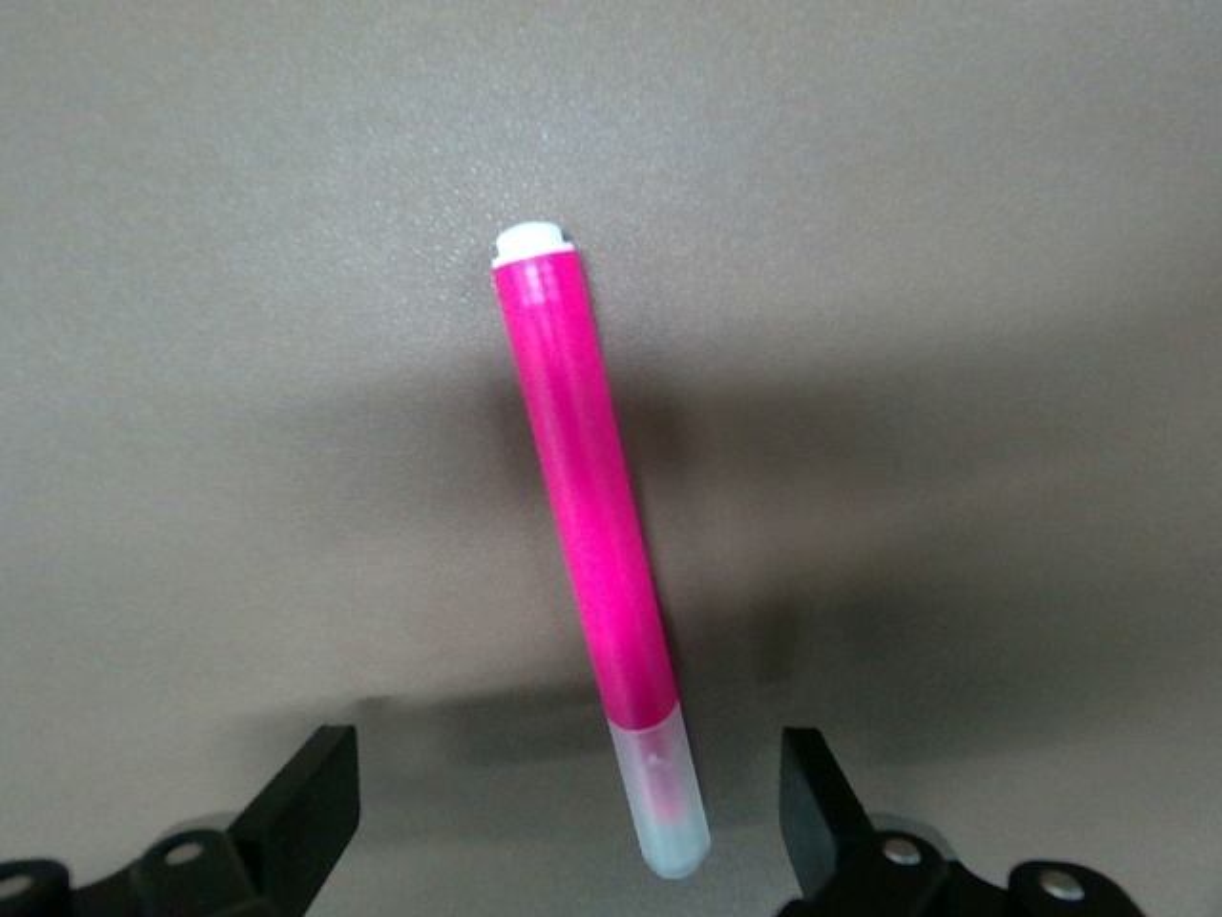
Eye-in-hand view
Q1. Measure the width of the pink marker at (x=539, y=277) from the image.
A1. 0.6in

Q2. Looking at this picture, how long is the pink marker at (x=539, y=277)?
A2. 5.4in

